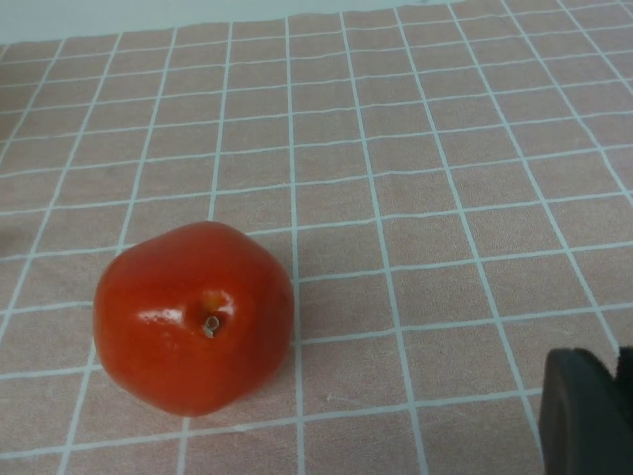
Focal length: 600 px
Of point (537, 61) and point (297, 387), the one with the larger depth is point (537, 61).
The z-distance from the camera to point (9, 353) is 29.3 centimeters.
Of point (147, 68) and point (622, 294), the lower depth value goes to point (622, 294).
From the lens, point (250, 141) is about 40.0 centimeters away.
Looking through the camera, point (409, 309) is about 28.5 centimeters away.
The vector from point (622, 294) to point (9, 353) has a length of 29.1 centimeters.
The straight-line distance between point (409, 309) and point (147, 68) is 31.4 centimeters.
